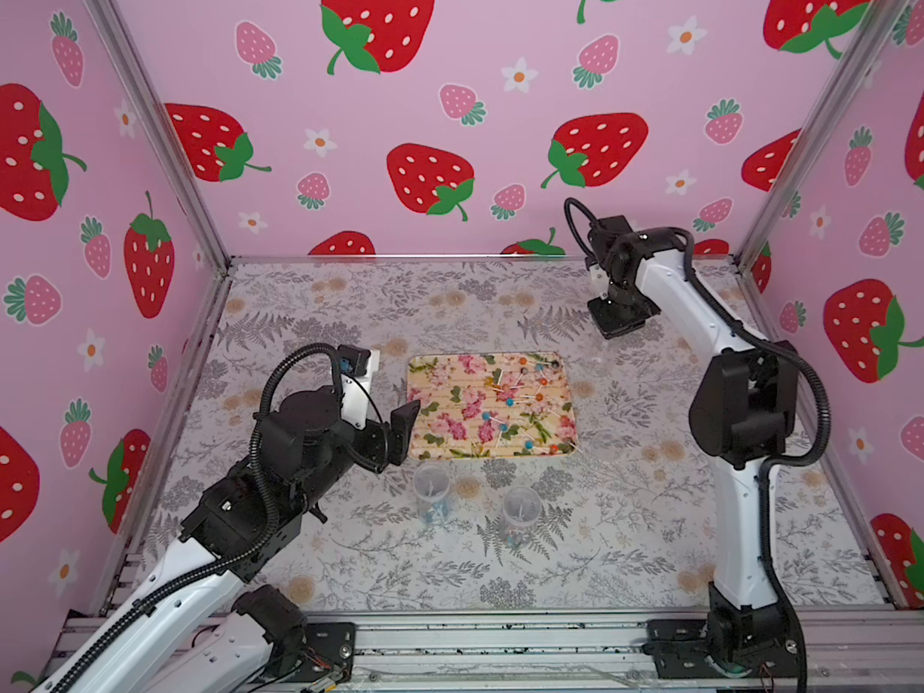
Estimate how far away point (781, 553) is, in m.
0.842
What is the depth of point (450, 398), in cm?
101.1
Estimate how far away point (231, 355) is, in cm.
107.3
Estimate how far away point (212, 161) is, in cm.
108.0
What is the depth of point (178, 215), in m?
1.120
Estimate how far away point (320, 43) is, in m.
0.908
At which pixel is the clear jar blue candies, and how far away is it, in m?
(434, 496), 0.794 m
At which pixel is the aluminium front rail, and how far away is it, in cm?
(412, 673), 74.6 cm
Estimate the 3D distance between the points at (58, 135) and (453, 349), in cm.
71.4
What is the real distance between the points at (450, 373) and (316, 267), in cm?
41.5
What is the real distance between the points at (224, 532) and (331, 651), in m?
0.372
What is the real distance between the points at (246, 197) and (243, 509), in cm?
77.5
